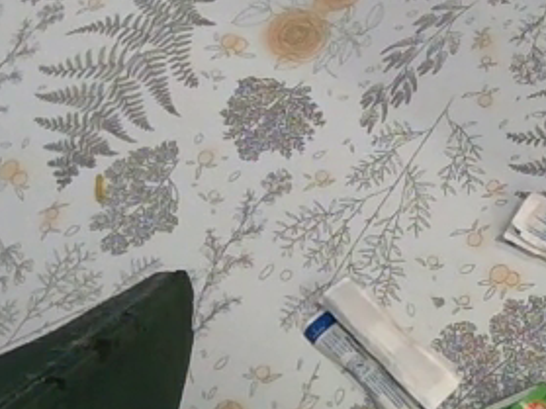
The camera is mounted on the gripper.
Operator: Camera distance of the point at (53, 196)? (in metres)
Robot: It's 0.529 meters away.
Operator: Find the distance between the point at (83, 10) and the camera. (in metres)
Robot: Somewhere near 0.577 meters.
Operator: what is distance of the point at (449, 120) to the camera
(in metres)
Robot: I'd say 0.492 meters.
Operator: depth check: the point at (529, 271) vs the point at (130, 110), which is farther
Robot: The point at (130, 110), I'd say.
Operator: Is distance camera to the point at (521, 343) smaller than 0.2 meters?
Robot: No.
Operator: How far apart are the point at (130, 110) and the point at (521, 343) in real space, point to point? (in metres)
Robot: approx 0.276 meters
